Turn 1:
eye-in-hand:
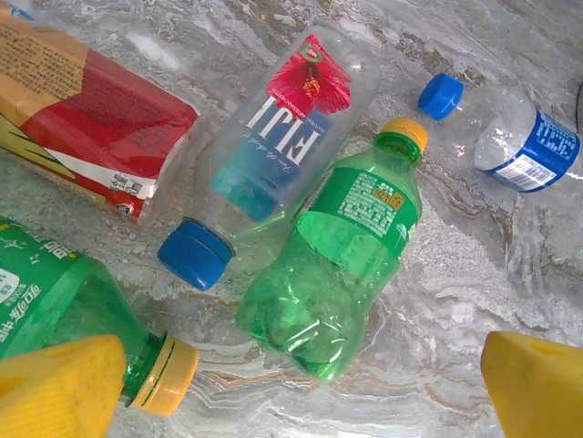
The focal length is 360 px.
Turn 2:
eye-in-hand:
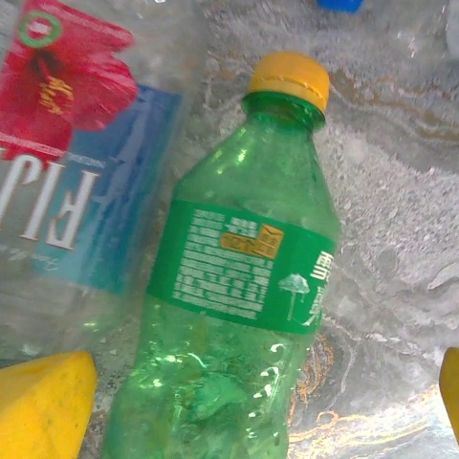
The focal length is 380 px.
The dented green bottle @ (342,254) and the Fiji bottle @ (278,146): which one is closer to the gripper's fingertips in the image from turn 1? dented green bottle
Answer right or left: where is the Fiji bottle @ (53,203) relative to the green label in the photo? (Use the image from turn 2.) left
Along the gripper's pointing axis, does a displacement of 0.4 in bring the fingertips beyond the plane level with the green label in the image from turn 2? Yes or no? no
